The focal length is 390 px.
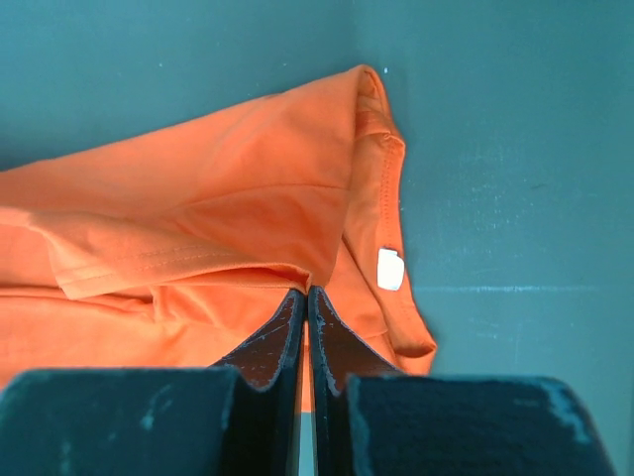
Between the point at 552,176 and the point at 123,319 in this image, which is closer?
the point at 552,176

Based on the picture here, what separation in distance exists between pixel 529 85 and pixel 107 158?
0.966 ft

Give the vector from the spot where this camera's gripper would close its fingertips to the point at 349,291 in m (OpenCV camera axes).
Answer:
(0.026, 0.015, 0.123)

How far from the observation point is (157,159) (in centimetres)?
28.1

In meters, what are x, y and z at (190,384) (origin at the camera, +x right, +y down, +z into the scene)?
(-0.011, 0.012, 0.033)

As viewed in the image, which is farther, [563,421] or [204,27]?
[204,27]

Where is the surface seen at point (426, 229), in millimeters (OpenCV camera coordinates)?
(74, -8, 261)

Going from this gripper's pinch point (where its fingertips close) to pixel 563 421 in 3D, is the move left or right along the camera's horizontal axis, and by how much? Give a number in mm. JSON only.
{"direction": "right", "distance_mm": 24}

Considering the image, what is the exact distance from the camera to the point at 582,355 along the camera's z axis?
252 mm

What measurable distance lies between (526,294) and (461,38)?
0.167m

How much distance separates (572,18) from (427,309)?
0.637ft

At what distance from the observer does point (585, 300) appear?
0.245 metres

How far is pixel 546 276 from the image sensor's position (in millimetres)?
248

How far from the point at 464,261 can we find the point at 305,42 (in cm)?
18.0

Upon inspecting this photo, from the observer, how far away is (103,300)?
0.324 m

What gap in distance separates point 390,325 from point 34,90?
0.341 m

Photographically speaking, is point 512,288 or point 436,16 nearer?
point 436,16

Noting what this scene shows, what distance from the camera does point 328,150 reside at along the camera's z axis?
0.226 metres

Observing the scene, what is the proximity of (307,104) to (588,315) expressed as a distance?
0.223 m

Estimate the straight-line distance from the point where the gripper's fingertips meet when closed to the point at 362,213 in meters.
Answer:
0.129

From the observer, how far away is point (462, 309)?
0.266 metres

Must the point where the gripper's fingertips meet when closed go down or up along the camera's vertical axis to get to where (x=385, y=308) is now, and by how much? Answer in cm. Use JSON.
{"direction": "down", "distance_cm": 2.7}

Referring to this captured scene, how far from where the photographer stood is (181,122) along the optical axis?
0.287 metres

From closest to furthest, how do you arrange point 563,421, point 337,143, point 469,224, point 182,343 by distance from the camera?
point 563,421
point 337,143
point 469,224
point 182,343

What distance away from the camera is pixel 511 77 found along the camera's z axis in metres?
0.230

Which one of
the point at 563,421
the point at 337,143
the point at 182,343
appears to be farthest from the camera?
the point at 182,343

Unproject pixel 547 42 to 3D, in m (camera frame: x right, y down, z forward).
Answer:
(0.133, -0.115, 0.222)
